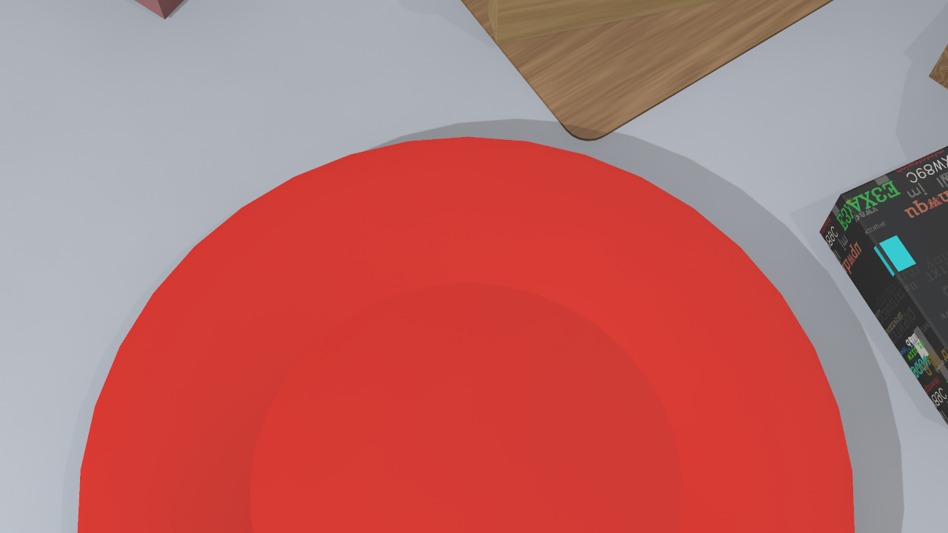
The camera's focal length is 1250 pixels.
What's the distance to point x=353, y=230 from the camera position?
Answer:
~0.441 m
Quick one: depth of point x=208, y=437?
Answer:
~0.412 m
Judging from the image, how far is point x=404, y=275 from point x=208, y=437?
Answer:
~0.087 m
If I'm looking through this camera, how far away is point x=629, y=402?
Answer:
~0.422 m
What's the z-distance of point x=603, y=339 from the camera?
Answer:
~0.431 m
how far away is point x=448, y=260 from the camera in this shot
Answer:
~0.441 m
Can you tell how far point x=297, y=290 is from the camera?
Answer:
~0.433 m
